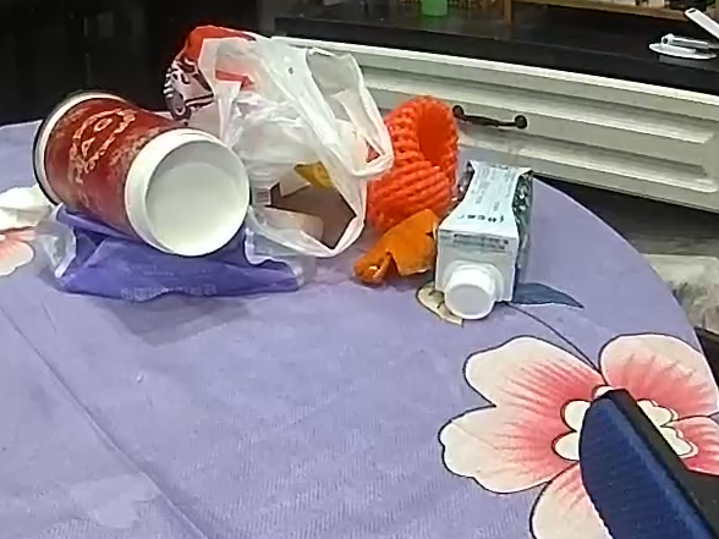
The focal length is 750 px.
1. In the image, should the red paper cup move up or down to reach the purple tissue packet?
Down
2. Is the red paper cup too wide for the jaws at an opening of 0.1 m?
No
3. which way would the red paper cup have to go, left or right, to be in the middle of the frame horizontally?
Right
